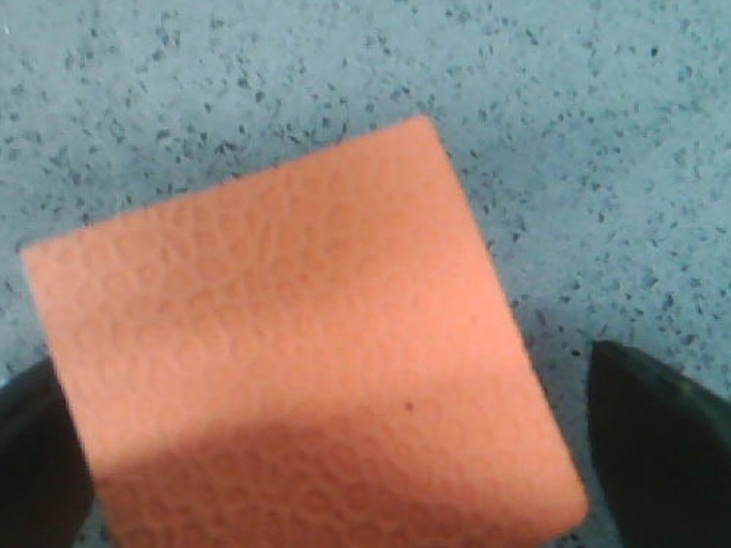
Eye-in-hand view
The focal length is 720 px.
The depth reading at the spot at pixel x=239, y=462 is 3.6 inches.
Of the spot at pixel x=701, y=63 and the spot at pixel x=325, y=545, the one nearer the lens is the spot at pixel x=325, y=545.
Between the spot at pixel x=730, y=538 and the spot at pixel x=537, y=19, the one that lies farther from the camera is the spot at pixel x=537, y=19.
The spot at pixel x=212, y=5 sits 6.8 inches from the camera.
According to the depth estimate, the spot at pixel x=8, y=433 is 3.3 inches from the camera.
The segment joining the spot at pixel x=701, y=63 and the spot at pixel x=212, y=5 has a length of 4.9 inches.
